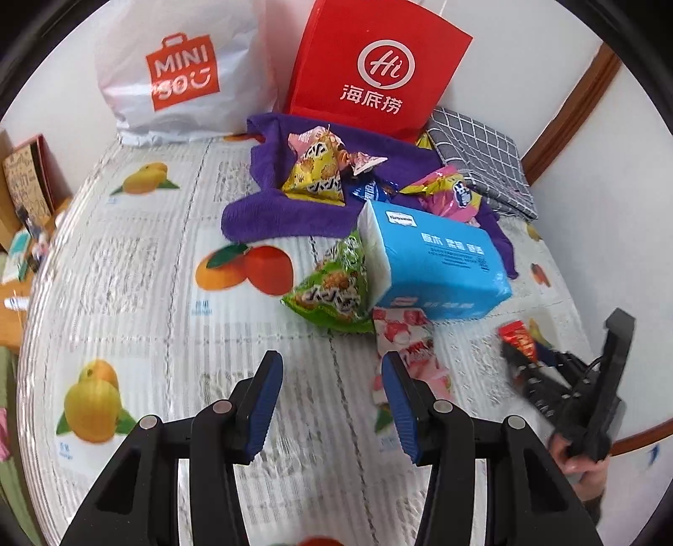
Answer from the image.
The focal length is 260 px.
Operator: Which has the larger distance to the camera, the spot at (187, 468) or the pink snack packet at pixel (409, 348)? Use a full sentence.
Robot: Looking at the spot at (187, 468) and the pink snack packet at pixel (409, 348), the one further back is the pink snack packet at pixel (409, 348).
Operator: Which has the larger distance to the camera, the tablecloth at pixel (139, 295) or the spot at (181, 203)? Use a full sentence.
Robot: Looking at the tablecloth at pixel (139, 295) and the spot at (181, 203), the one further back is the spot at (181, 203).
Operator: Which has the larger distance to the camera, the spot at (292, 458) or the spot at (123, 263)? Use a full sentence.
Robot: Looking at the spot at (292, 458) and the spot at (123, 263), the one further back is the spot at (123, 263).
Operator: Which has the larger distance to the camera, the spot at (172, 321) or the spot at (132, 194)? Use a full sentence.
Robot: Looking at the spot at (172, 321) and the spot at (132, 194), the one further back is the spot at (132, 194).
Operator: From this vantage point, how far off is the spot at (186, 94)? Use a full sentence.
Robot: Looking through the camera, the spot at (186, 94) is about 20.5 cm away.
